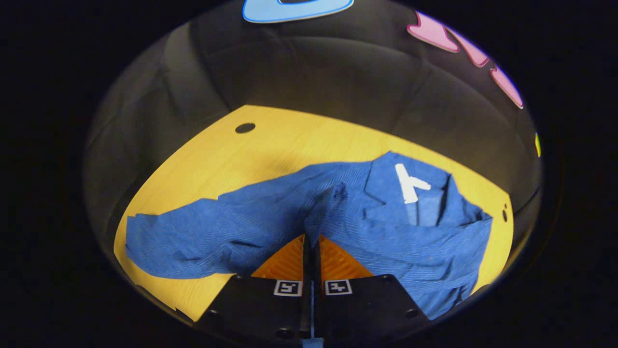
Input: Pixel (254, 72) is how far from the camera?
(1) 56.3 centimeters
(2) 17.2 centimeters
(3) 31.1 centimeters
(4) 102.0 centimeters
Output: 3
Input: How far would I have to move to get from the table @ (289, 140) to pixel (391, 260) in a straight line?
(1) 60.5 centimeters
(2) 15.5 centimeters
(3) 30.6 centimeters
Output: 3
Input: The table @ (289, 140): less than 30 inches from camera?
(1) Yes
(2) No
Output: 1
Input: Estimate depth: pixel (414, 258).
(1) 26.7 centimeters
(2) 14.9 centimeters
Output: 2
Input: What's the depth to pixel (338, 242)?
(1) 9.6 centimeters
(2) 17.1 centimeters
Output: 2
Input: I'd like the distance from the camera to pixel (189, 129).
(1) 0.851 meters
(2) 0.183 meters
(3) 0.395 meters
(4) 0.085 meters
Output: 3
